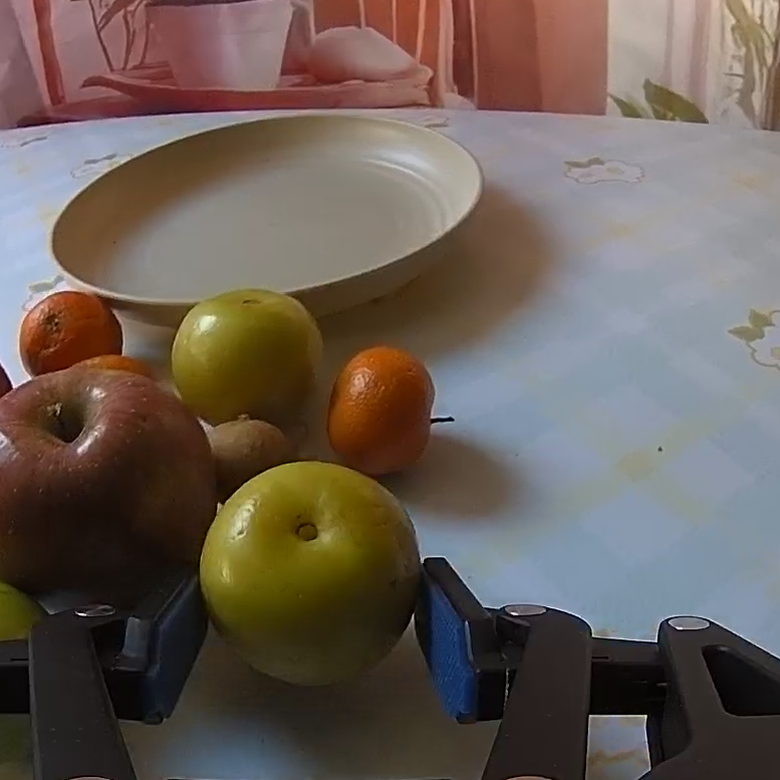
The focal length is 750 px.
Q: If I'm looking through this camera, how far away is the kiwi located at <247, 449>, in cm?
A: ~19.8 cm
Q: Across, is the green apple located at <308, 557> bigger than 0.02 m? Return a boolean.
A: True
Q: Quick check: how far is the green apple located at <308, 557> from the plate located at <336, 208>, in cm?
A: ~25.3 cm
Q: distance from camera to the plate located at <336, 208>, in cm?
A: ~34.7 cm
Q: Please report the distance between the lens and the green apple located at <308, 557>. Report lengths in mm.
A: ~122 mm
